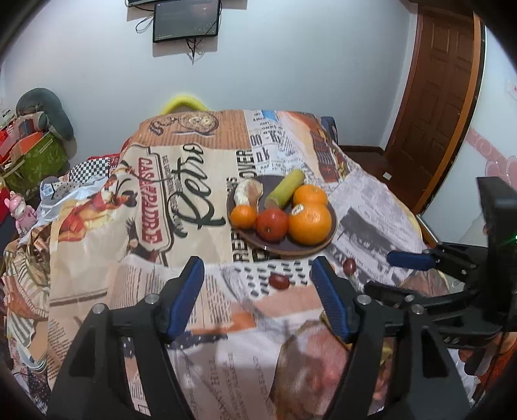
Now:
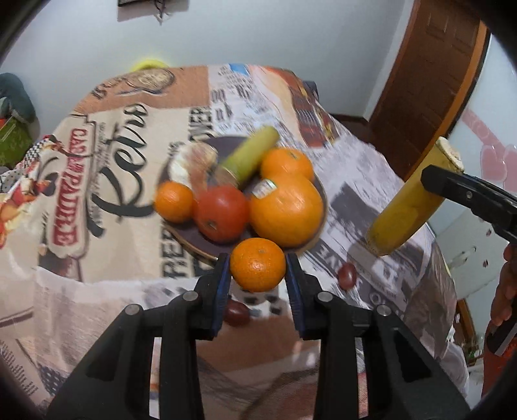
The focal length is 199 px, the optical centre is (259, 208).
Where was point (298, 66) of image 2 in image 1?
[317, 102]
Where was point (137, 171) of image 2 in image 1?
[206, 196]
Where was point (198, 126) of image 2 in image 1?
[245, 165]
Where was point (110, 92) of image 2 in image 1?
[166, 130]
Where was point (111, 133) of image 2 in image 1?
[177, 166]
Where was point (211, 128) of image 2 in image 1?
[254, 167]
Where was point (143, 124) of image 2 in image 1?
[202, 161]
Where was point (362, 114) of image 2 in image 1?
[378, 144]
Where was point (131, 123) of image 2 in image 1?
[192, 159]
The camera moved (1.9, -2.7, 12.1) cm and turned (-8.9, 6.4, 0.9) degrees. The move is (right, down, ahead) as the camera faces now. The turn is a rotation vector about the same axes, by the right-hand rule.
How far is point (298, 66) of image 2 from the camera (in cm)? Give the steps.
Same point in image 1: (317, 102)
Lens distortion: too large to triangulate
Depth by eye ≈ 118.9 cm
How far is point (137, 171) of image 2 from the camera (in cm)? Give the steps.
Same point in image 1: (206, 196)
Lens distortion: too large to triangulate
Depth by eye ≈ 22.4 cm
